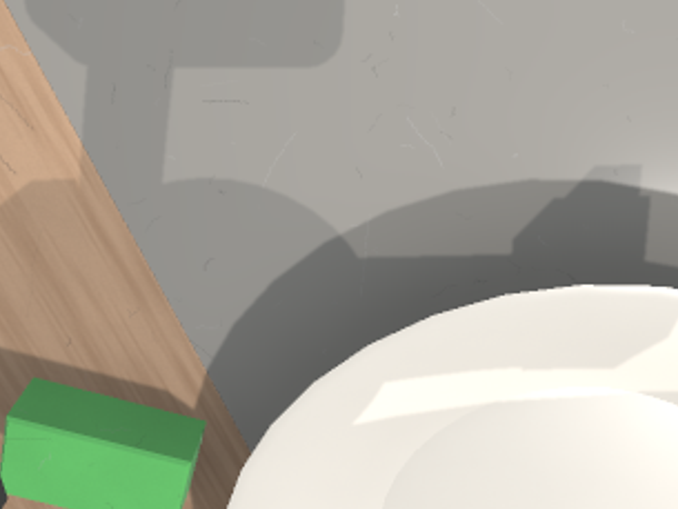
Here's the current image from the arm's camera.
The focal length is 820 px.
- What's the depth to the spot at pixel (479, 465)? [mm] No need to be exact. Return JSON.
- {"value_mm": 222}
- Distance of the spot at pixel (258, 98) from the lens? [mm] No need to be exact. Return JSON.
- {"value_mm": 182}
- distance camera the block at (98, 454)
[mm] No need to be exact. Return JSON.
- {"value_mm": 214}
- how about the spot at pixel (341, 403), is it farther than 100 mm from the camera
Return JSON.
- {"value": true}
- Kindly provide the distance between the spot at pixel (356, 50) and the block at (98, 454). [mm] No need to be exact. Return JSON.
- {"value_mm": 119}
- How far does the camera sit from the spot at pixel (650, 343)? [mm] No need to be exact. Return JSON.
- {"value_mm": 187}
